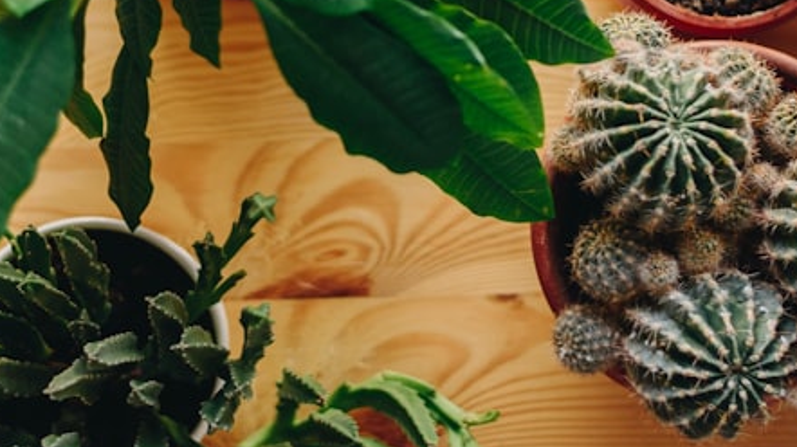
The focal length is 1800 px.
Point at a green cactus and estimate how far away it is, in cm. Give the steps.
Position in the image: (655, 137)
Edge pixels: (574, 92), (738, 181)
Size in pixels = √((738 − 574)² + (181 − 92)²) = 187 px
Real size ≈ 6.5 cm
Distance from the camera = focal length × real size ÷ size in pixels = 1800 × 6.5 ÷ 187 = 62.6 cm
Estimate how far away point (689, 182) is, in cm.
62.1
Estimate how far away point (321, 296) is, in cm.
74.0
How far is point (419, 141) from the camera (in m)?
0.533
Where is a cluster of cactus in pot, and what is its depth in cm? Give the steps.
Position in the image: (727, 222)
Edge pixels: (709, 435), (738, 45)
Size in pixels = √((738 − 709)² + (435 − 45)²) = 391 px
Real size ≈ 13.8 cm
Distance from the camera = focal length × real size ÷ size in pixels = 1800 × 13.8 ÷ 391 = 63.5 cm
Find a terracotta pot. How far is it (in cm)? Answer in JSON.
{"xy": [567, 228], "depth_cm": 68.7}
